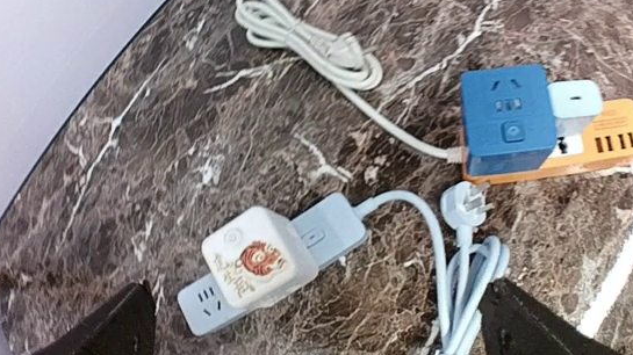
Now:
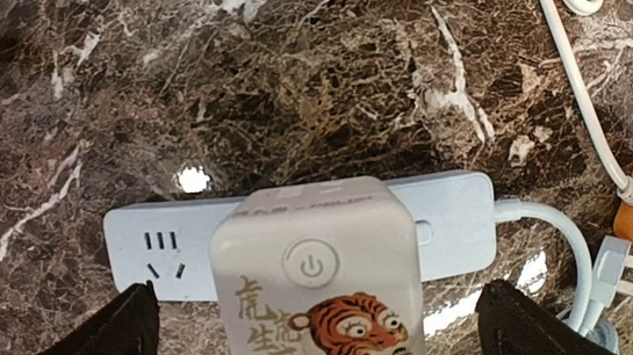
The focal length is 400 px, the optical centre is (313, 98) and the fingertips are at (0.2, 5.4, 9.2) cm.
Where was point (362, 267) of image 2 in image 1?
[250, 231]
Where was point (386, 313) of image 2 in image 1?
[267, 246]
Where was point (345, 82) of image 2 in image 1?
[268, 189]
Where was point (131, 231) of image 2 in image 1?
[192, 297]
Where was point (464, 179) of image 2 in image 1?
[326, 199]
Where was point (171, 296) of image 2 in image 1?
[219, 321]
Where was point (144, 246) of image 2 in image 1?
[199, 301]
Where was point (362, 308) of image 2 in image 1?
[257, 247]
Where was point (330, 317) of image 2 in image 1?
[248, 256]
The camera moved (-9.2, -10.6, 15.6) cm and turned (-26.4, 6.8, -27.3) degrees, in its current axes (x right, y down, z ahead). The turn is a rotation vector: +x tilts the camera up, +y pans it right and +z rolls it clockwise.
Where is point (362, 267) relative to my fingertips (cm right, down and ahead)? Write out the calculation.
Match in image 1: (250, 231)
Lens distortion: small
Corrected for the turn = (250, 231) rotated by (26.4, -6.8, 27.3) degrees = (192, -6)
Disparity in y = -6 - 267 = -273 px
Pixels from centre = -6 - 98 = -104 px
Depth = (focal length · move down - pixels from centre · move ahead) / disparity = (400 · (-10.6) - (-104) · 15.6) / (-273) = (-4240 - (-1622.4)) / (-273) = -2617.6 / (-273) = 9.6 cm
Right of the camera ≈ 1.3 cm
Down from the camera ≈ 4.3 cm
From the fingertips = (right, down, depth) - fingertips = (1.3, 4.3, 9.6) - (0.2, 5.4, 9.2) = (1.1, -1.1, 0.4) cm
Would closing now pinch that exact spot? maybe
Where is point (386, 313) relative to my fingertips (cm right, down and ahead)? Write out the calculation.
Match in image 1: (267, 246)
Lens distortion: noticeable, but triangulation still works here
Corrected for the turn = (267, 246) rotated by (26.4, -6.8, 27.3) degrees = (203, 15)
Disparity in y = 15 - 313 = -298 px
Pixels from centre = 15 - 98 = -83 px
Depth = (focal length · move down - pixels from centre · move ahead) / disparity = (400 · (-10.6) - (-83) · 15.6) / (-298) = (-4240 - (-1294.8)) / (-298) = -2945.2 / (-298) = 9.9 cm
Right of the camera ≈ 2.0 cm
Down from the camera ≈ 6.0 cm
From the fingertips = (right, down, depth) - fingertips = (2.0, 6.0, 9.9) - (0.2, 5.4, 9.2) = (1.8, 0.6, 0.7) cm
Would closing now pinch that exact spot? yes
